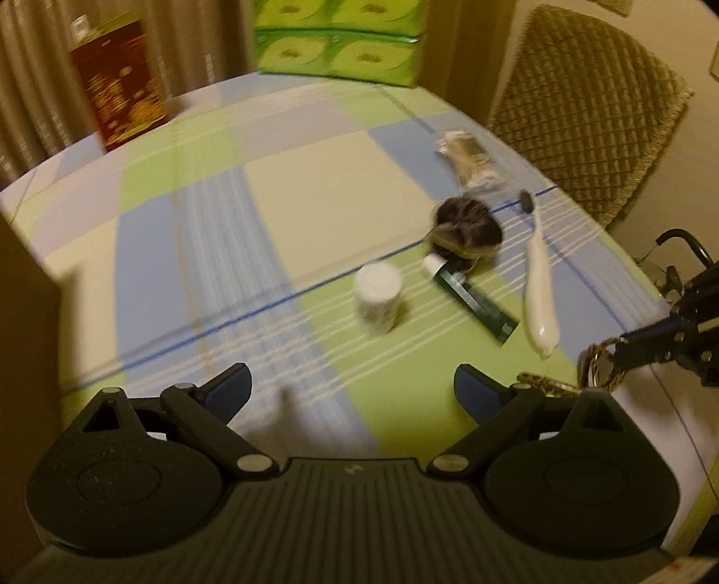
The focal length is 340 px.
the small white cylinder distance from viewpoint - 19 cm.
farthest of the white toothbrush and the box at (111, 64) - The box.
